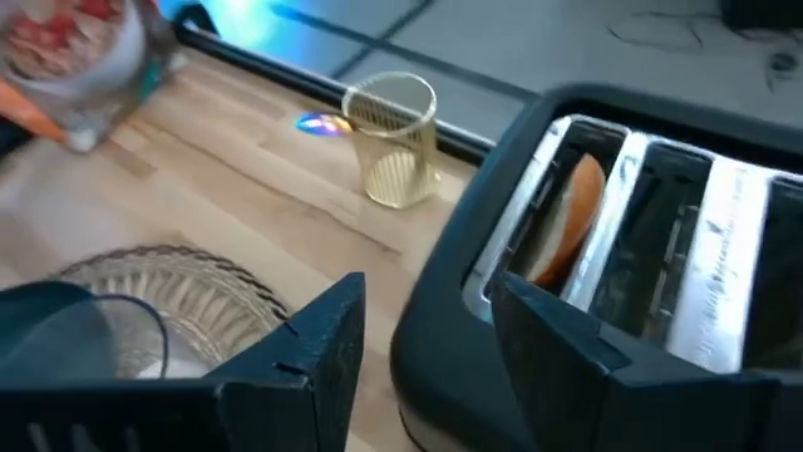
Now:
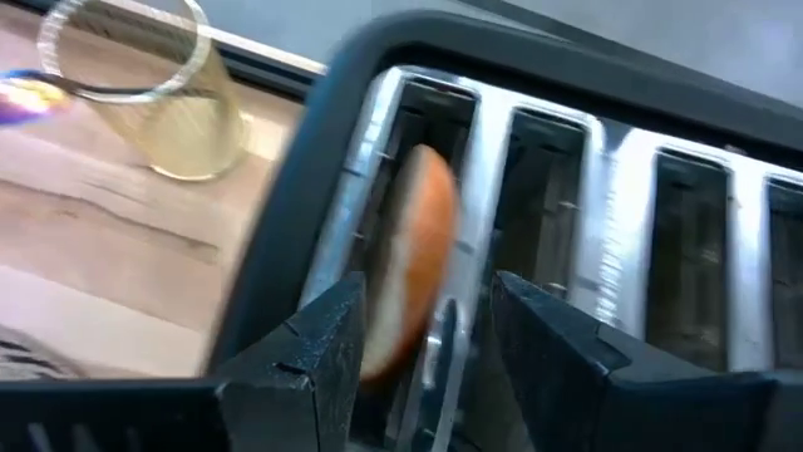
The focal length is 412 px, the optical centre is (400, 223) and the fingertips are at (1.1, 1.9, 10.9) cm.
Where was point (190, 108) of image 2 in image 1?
[400, 159]
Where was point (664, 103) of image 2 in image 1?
[776, 142]
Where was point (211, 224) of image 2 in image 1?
[398, 237]
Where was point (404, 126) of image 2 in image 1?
[563, 159]
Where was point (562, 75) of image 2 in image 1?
[693, 123]
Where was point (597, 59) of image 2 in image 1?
[723, 113]
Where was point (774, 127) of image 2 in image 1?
out of view
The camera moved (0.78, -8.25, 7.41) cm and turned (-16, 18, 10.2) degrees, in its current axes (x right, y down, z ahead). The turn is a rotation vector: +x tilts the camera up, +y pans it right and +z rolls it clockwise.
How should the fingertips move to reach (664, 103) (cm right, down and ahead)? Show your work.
Same point in image 1: (776, 142)
Lens distortion: small
Corrected for the turn = (776, 142) rotated by (16, -18, -10.2) degrees = (586, -9)
Shift in y = -9 - 103 = -112 px
Pixels from centre = -9 - 223 = -232 px
Depth = (focal length * move down - pixels from centre * move ahead) / shift = (412 * (-8.25) - (-232) * 7.41) / (-112) = (-3399 - (-1719.12)) / (-112) = -1679.88 / (-112) = 15.0 cm
Right of the camera = (x - centre x) * depth / focal length = (664 - 400) * 15.0 / 412 = 9.6 cm
Down from the camera = (y - centre y) * depth / focal length = (103 - 223) * 15.0 / 412 = -4.4 cm
Offset = (right, down, depth) - fingertips = (9.6, -4.4, 15.0) - (1.1, 1.9, 10.9) = (8.5, -6.3, 4.1) cm
Between the fingers? no
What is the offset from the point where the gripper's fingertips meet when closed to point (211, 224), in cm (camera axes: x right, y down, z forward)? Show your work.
Same point in image 1: (398, 237)
Lens distortion: small
Corrected for the turn = (398, 237) rotated by (16, -18, -10.2) degrees = (253, 130)
Shift in y = 130 - 224 = -94 px
Pixels from centre = 130 - 223 = -93 px
Depth = (focal length * move down - pixels from centre * move ahead) / shift = (412 * (-8.25) - (-93) * 7.41) / (-94) = (-3399 - (-689.13)) / (-94) = -2709.87 / (-94) = 28.8 cm
Right of the camera = (x - centre x) * depth / focal length = (211 - 400) * 28.8 / 412 = -13.2 cm
Down from the camera = (y - centre y) * depth / focal length = (224 - 223) * 28.8 / 412 = 0.1 cm
Offset = (right, down, depth) - fingertips = (-13.2, 0.1, 28.8) - (1.1, 1.9, 10.9) = (-14.3, -1.8, 17.9) cm
Between the fingers? no
